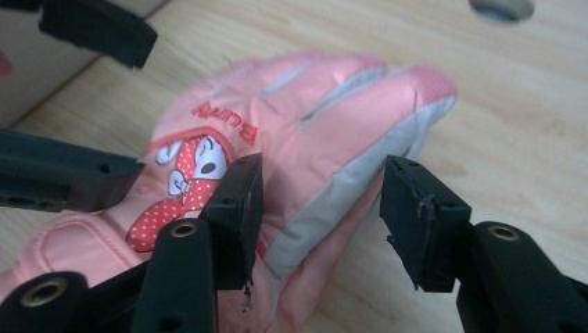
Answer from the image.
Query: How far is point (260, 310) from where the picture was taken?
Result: Approximately 86 millimeters
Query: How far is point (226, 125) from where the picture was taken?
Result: Approximately 99 millimeters
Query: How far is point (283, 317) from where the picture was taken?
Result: Approximately 102 millimeters
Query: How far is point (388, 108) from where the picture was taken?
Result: Approximately 100 millimeters
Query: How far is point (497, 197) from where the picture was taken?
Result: Approximately 172 millimeters
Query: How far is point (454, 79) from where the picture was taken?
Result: Approximately 213 millimeters
